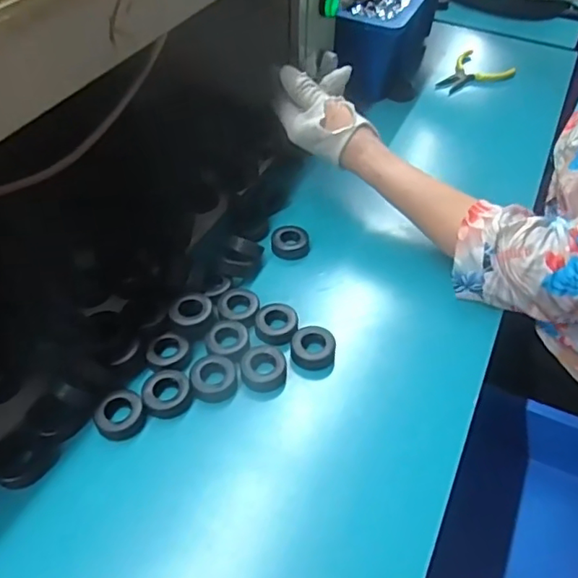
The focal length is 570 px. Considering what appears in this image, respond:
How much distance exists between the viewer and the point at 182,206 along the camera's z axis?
575mm

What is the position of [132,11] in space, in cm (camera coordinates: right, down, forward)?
(-10.7, -19.1, 39.0)

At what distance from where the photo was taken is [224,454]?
0.500 m

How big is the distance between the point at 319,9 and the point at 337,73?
12.2 cm

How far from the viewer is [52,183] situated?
0.528 meters

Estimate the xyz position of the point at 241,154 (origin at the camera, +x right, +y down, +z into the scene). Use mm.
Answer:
(-54, -152, 643)

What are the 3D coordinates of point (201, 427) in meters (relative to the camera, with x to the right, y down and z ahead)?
(-0.072, 0.114, 0.467)

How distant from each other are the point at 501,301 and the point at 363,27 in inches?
16.47

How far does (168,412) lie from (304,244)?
22.2 centimetres

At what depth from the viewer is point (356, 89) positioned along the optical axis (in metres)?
0.781

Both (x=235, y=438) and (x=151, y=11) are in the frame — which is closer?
(x=151, y=11)

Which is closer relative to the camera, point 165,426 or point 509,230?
point 165,426

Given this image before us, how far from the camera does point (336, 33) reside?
753 millimetres

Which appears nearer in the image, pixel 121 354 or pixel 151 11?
pixel 151 11

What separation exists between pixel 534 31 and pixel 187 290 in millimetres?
952

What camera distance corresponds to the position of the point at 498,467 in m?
0.680

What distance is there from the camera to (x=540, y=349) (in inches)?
27.81

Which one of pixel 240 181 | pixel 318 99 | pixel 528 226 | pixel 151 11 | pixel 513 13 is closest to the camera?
pixel 151 11

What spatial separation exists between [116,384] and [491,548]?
0.483 metres

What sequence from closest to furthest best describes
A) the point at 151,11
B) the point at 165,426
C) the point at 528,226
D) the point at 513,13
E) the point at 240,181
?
the point at 151,11
the point at 165,426
the point at 528,226
the point at 240,181
the point at 513,13

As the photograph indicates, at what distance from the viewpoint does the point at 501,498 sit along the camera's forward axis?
673mm

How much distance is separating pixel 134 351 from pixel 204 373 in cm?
6.0

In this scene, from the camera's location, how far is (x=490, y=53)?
1069 millimetres
